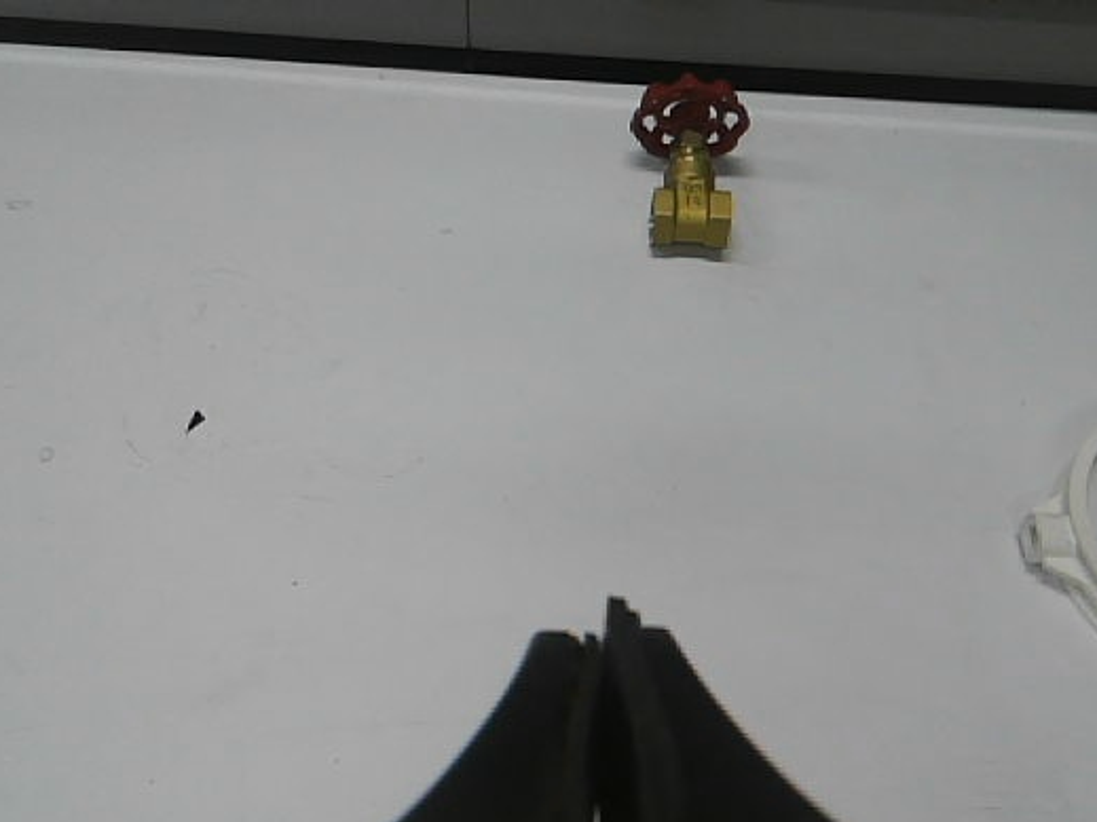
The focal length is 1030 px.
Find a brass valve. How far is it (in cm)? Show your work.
Pixel: (688, 121)
Opposite edges: (685, 240), (690, 74)
Size in the image = sqrt((690 - 685)**2 + (240 - 74)**2) = 166 px
True size ~ 7.4 cm
Depth = focal length * true size / size in the image = 1030 * 7.4 / 166 = 45.9 cm
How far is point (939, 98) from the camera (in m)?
0.545
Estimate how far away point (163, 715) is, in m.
0.323
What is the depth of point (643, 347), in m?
0.428
